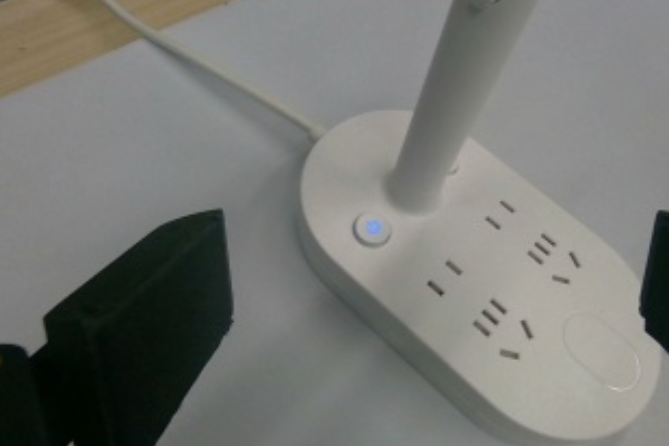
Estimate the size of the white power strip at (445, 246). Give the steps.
Physical span ≈ 17.4 cm
Opposite edges: (326, 137), (634, 419)
Span in the image = √((634 − 326)² + (419 − 137)²) = 418 px
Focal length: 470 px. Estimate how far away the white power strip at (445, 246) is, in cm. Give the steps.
Depth = focal length × physical span ÷ span in the image = 470 × 17.4 ÷ 418 = 19.6 cm
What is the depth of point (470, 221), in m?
0.213
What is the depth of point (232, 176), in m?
0.236
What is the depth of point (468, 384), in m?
0.177
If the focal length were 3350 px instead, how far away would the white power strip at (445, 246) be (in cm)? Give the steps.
Depth = focal length × physical span ÷ span in the image = 3350 × 17.4 ÷ 418 = 139.4 cm
